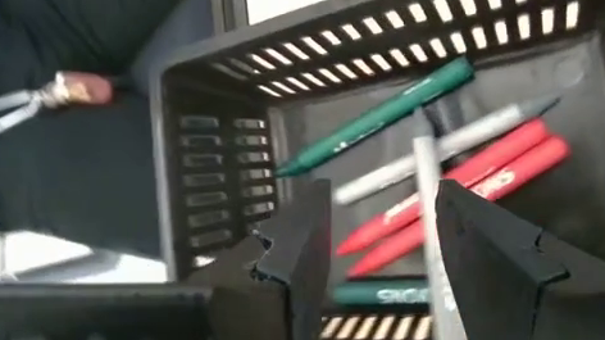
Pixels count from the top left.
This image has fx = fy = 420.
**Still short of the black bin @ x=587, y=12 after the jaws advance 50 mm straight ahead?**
No

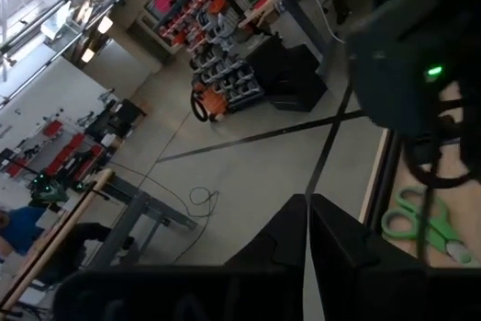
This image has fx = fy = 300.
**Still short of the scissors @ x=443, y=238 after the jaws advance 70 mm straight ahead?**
Yes

